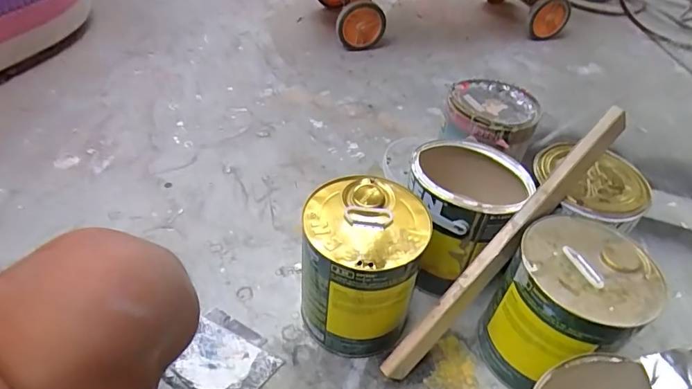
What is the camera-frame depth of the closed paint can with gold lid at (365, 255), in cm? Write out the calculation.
Edges: (365, 175), (365, 356)
Actual span across the line of sight ≈ 25.6 cm
Span in the image = 356 - 175 = 181 px
Focal length ≈ 450 px
Depth = focal length · actual span / span in the image = 450 · 25.6 / 181 = 63.6 cm
